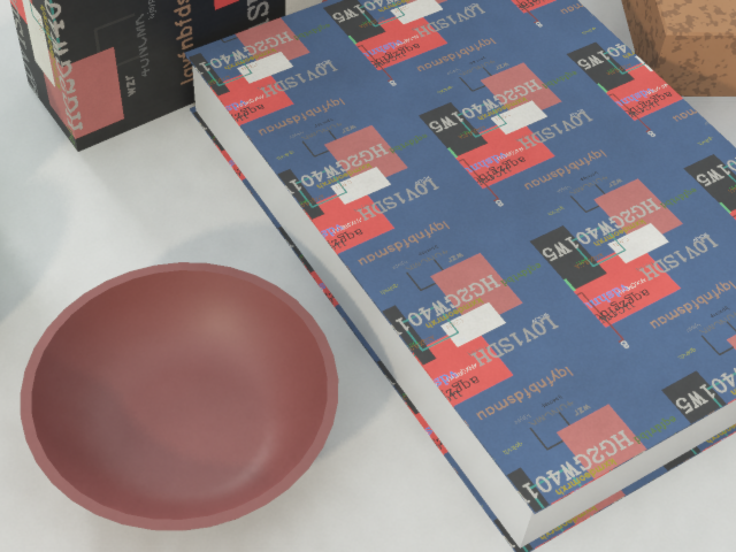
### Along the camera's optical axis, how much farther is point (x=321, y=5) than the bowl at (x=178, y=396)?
7.3 cm

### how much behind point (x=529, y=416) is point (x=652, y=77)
8.4 cm

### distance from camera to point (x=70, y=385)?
34.4 cm

